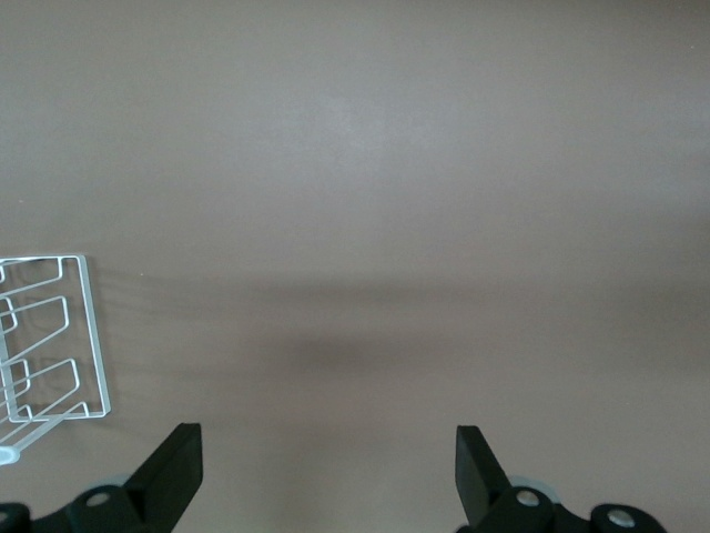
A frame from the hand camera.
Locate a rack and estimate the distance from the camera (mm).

(50, 339), 584 mm

